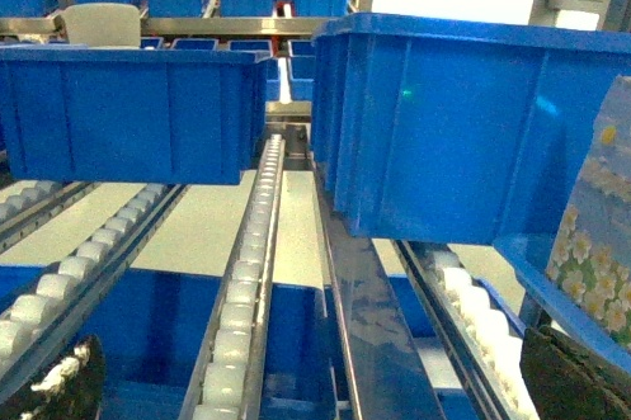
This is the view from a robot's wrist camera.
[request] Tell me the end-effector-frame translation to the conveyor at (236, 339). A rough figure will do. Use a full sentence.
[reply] The fingertips will meet the conveyor at (236, 339) after a gripper-frame move of 3 centimeters to the left, 15 centimeters down and 17 centimeters forward.
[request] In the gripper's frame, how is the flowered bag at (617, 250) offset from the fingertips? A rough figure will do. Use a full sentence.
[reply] The TCP reaches the flowered bag at (617, 250) after a tool-frame translation of 19 centimeters to the right, 8 centimeters down and 16 centimeters forward.
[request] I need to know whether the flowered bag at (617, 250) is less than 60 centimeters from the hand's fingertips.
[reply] yes
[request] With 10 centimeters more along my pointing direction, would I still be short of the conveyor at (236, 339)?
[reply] yes
